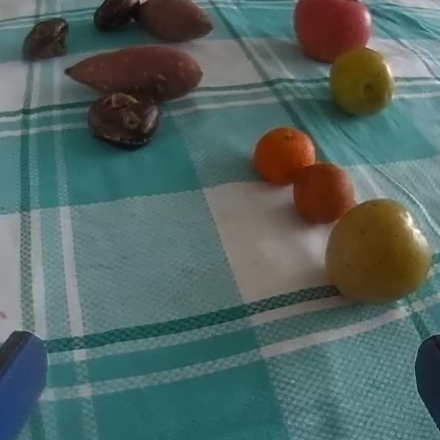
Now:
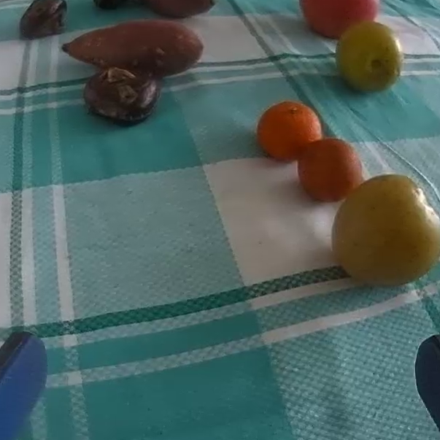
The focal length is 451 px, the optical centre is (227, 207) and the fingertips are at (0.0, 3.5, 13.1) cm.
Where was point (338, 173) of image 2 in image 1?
[331, 197]
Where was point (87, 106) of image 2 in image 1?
[91, 130]
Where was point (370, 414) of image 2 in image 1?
[362, 422]
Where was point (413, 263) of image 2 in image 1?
[402, 281]
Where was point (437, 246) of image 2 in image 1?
[424, 265]
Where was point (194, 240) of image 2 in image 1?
[195, 261]
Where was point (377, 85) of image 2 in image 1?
[369, 109]
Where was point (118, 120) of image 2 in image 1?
[121, 144]
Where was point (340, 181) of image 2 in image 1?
[333, 204]
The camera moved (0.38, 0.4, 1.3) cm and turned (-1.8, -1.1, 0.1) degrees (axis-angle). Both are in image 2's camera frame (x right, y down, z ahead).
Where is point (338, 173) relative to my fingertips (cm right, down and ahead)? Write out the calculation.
Same point in image 1: (331, 197)
Lens distortion: small
Without the rotation = (331, 197) rotated by (1.8, 1.1, -0.1) degrees = (340, 183)
Disparity in y = 183 - 173 = 10 px
Pixels from centre = 183 - 207 = -24 px
Depth = (focal length * move down - pixels from centre * move ahead) / disparity = (451 * 0.4 - (-24) * 1.3) / 10 = (180.4 - (-31.2)) / 10 = 211.6 / 10 = 21.2 cm
Right of the camera ≈ 5.3 cm
Down from the camera ≈ -1.7 cm
Offset = (right, down, depth) - fingertips = (5.3, -1.7, 21.2) - (0.0, 3.5, 13.1) = (5.3, -5.2, 8.1) cm
Between the fingers? no
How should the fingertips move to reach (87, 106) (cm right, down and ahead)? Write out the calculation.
Same point in image 1: (91, 130)
Lens distortion: too large to triangulate
Depth ≈ 25.3 cm
Right of the camera ≈ -8.2 cm
Down from the camera ≈ -6.0 cm
Offset = (right, down, depth) - fingertips = (-8.2, -6.0, 25.3) - (0.0, 3.5, 13.1) = (-8.2, -9.5, 12.2) cm
Between the fingers? no
